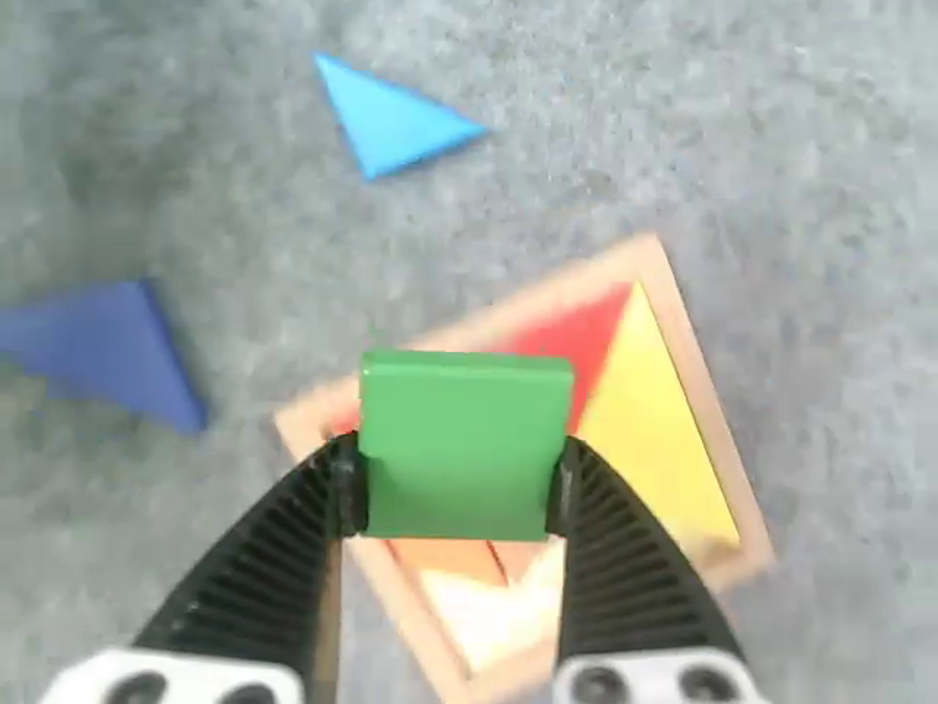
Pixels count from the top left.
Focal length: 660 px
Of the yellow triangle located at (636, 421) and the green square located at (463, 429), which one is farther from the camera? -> That's the yellow triangle.
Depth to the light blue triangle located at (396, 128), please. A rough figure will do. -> It's roughly 18 cm from the lens.
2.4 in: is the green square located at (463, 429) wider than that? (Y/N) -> N.
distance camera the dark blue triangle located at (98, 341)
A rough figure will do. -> The depth is 18 cm.
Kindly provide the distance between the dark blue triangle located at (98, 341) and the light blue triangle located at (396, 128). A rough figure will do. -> About 10 cm, straight-line.
